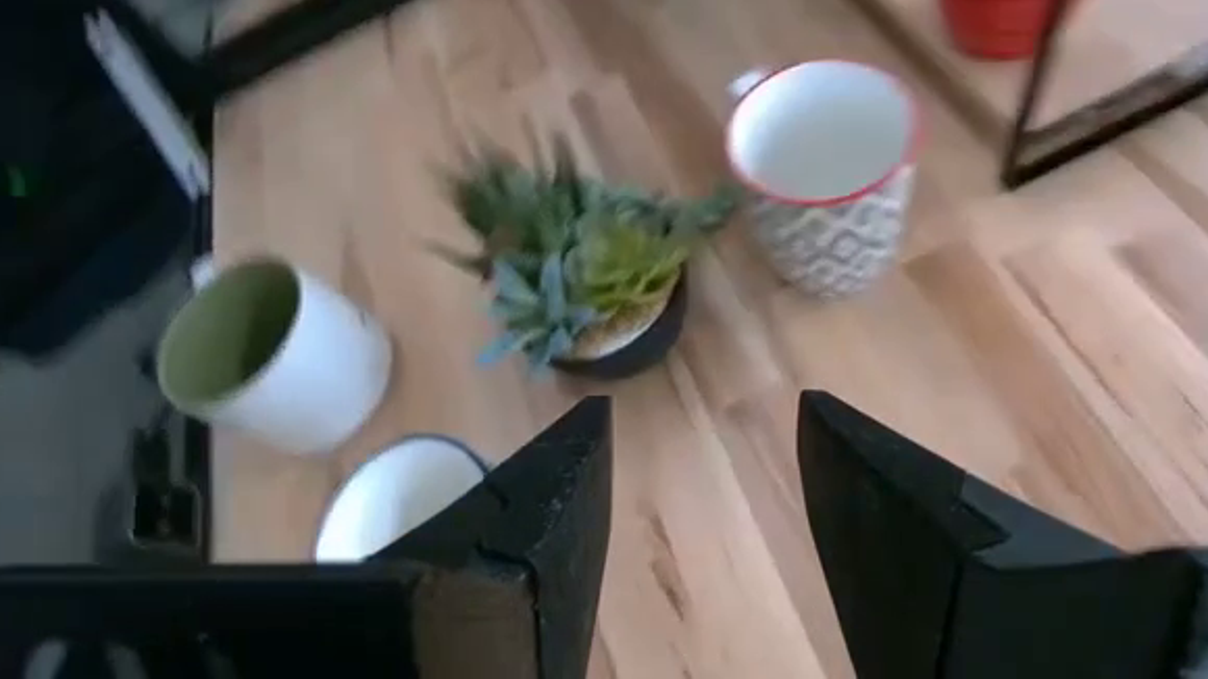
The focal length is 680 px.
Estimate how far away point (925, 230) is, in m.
0.380
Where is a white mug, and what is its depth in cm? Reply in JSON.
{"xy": [311, 396], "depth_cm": 37.6}
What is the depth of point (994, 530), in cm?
6.3
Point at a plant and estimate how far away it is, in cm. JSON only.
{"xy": [588, 240], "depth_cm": 34.3}
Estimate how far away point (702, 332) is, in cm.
39.0
